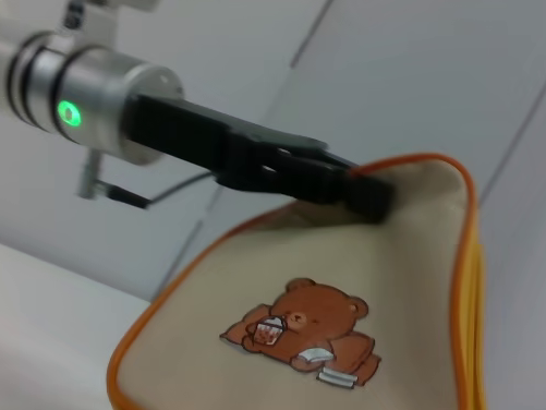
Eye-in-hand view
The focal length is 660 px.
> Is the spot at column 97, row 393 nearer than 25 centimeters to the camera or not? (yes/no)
No
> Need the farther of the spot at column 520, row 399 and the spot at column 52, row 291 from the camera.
The spot at column 52, row 291
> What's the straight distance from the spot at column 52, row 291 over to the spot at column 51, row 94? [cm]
Around 41.3 centimeters
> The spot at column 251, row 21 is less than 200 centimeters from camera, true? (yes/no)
Yes
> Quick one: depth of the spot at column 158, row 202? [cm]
Around 94.9 centimeters
